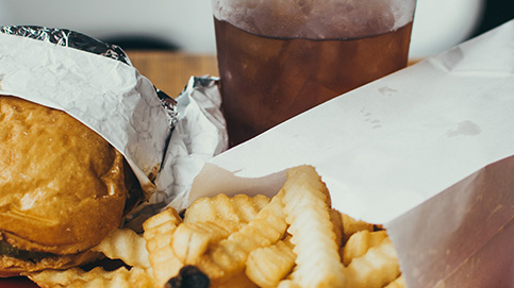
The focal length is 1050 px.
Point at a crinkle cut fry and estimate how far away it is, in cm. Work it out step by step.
Location: (243, 243)
Edges: (204, 273), (283, 212)
Span in the image = √((283 − 204)² + (273 − 212)²) = 100 px
Physical span ≈ 3.5 cm
Distance from the camera = focal length × physical span / span in the image = 1050 × 3.5 / 100 = 36.8 cm
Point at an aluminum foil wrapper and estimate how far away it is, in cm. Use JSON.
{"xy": [81, 96], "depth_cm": 41.6}
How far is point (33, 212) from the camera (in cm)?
38.7
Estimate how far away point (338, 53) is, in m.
0.467
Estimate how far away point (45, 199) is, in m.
0.389
